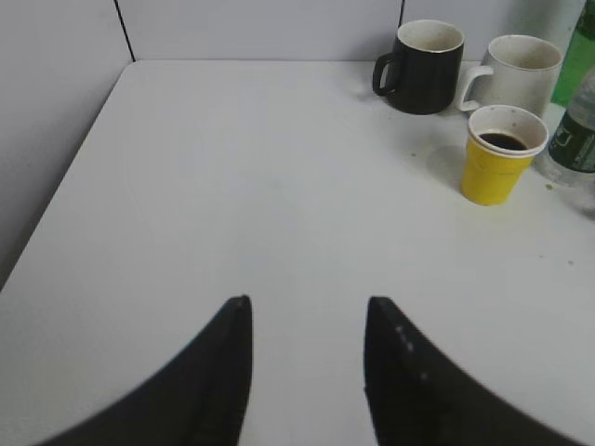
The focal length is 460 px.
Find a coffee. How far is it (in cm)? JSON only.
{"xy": [505, 141], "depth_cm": 46.4}
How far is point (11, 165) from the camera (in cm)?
50.3
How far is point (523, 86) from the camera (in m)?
0.51
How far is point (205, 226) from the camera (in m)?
0.46
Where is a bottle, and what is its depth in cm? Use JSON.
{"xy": [579, 59], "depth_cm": 55.3}
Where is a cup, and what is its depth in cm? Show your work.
Position in the image: (422, 62)
Endpoints: (408, 112), (426, 19)
Size in pixels = sqrt((426 - 408)^2 + (112 - 19)^2) = 95 px
Real size: about 12.0 cm
Distance = focal length * real size / size in pixels = 460 * 12.0 / 95 = 58.1 cm
